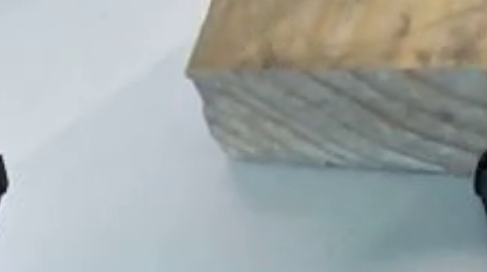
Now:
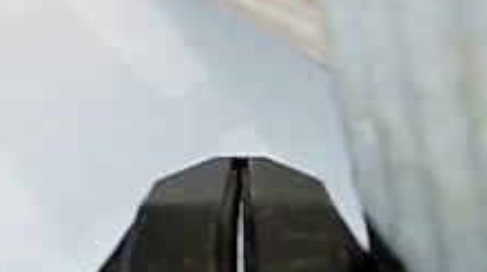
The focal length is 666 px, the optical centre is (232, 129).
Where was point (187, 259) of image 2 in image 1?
on the gripper
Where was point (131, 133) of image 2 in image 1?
out of view
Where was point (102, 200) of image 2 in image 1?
out of view
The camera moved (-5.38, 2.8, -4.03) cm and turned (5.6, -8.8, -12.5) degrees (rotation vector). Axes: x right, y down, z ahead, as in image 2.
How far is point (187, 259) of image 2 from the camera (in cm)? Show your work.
In image 1: it moves with the camera, so can't triangulate
Depth by eye ≈ 7.1 cm
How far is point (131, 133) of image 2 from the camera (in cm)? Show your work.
In image 1: out of view, so can't triangulate
Depth by eye ≈ 18.4 cm
